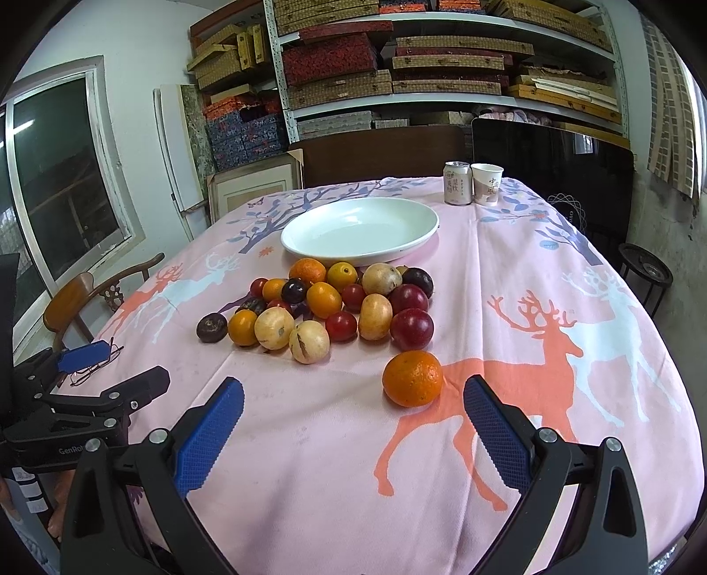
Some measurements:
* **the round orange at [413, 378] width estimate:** 4.4 centimetres
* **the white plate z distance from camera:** 45.8 centimetres
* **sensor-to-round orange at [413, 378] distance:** 17.9 centimetres
